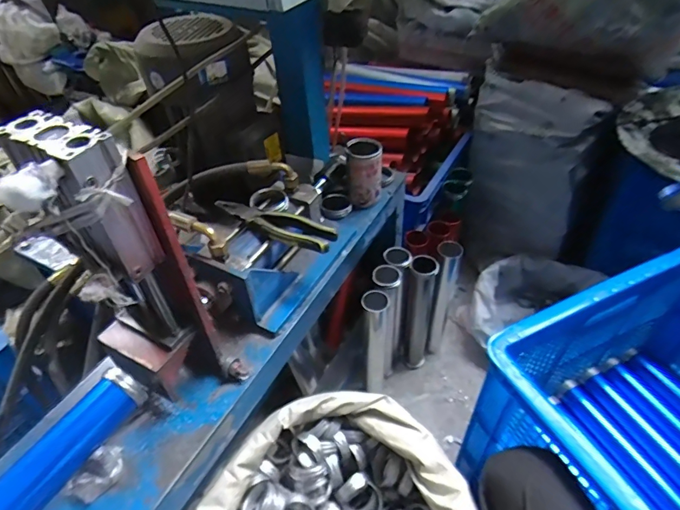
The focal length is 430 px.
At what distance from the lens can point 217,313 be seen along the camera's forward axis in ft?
1.98

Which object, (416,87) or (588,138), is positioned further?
(416,87)

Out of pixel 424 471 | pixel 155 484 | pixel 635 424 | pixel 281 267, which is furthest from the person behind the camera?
pixel 635 424

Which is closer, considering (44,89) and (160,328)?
(160,328)

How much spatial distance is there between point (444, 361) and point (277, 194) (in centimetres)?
66.7

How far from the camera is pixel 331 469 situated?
61.1 centimetres

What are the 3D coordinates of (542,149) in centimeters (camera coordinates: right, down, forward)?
(46.0, -24.0, 97.9)

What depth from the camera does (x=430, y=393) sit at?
1.04 meters

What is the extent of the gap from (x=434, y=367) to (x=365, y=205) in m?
0.52

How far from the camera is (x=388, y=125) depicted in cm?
104.6

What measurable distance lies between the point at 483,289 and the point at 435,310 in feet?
0.45

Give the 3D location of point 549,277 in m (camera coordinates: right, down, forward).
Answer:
(0.532, 0.057, 1.095)

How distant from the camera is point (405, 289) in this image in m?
0.89

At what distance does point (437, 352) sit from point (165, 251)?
0.85 metres

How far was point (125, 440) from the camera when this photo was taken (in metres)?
0.50

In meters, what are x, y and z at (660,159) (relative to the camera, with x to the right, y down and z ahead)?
(0.559, -0.167, 0.753)

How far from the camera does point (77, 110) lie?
1162 mm

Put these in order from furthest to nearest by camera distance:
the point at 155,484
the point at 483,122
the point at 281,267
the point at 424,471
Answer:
the point at 483,122
the point at 281,267
the point at 424,471
the point at 155,484

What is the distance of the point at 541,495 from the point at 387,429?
20.0 centimetres

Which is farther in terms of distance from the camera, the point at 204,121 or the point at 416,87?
the point at 416,87

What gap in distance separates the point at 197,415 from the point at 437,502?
319 millimetres

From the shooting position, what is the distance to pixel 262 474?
0.61 m

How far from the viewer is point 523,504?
487mm
